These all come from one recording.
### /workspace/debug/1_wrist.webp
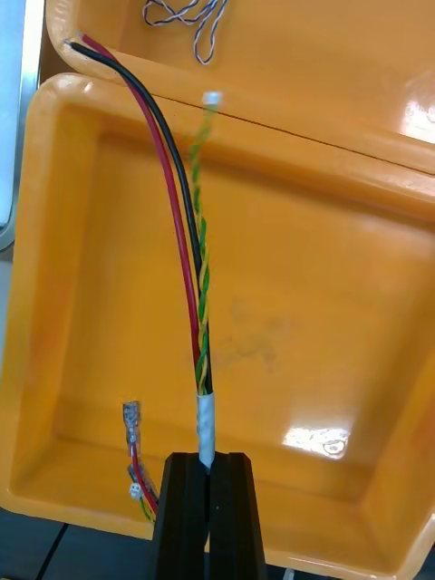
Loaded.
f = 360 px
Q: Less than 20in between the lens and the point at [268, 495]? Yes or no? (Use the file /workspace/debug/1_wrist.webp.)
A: Yes
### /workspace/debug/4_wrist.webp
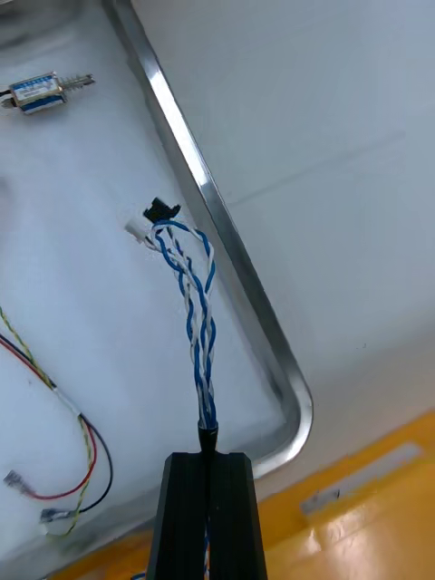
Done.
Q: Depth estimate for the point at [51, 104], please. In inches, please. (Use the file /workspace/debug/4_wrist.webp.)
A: 9.4in
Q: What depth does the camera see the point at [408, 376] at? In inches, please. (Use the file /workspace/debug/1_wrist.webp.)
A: 12.1in
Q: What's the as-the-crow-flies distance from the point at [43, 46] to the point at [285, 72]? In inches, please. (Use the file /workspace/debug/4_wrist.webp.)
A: 6.7in
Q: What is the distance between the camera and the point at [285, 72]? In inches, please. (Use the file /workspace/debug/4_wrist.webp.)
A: 10.5in
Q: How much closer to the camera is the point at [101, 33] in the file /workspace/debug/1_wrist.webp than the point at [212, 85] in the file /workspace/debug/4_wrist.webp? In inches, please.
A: 2.0in
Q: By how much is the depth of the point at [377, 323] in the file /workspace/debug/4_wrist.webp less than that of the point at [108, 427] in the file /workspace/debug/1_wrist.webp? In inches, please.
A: 1.8in
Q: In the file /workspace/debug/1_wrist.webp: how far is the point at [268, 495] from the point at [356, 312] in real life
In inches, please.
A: 7.4in
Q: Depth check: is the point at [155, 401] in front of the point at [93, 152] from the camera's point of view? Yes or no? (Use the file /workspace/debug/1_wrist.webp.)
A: No
